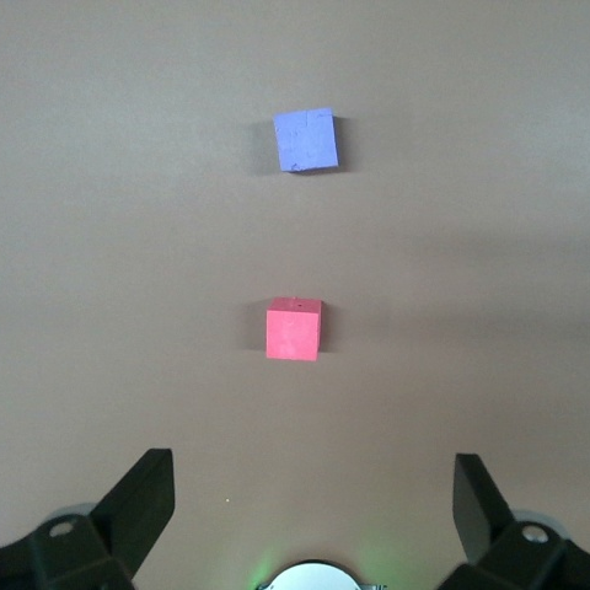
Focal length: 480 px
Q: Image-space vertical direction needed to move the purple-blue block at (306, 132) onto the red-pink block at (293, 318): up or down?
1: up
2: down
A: 2
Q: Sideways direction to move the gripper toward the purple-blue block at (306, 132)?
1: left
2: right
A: 1
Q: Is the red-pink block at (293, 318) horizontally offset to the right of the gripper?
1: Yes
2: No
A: 2
